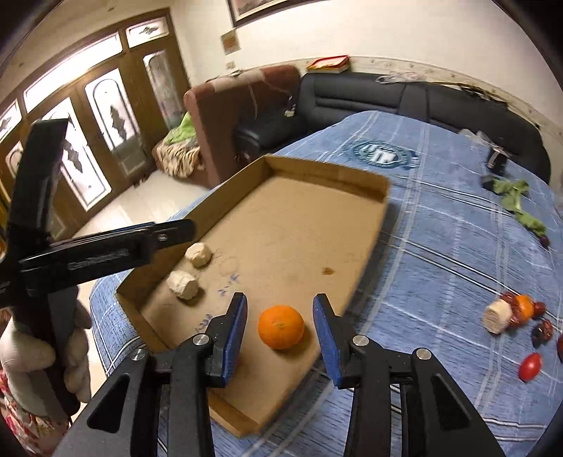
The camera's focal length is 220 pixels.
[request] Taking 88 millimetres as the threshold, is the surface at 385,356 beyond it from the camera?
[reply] No
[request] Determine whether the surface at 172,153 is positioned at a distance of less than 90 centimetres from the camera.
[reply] No
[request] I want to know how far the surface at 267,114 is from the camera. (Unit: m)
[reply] The depth is 1.408 metres.
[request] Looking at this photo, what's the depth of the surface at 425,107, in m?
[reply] About 0.819 metres from the camera.
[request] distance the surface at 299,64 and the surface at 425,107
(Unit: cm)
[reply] roughly 115.0 centimetres
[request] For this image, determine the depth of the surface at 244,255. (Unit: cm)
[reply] Maybe 23.5 centimetres.
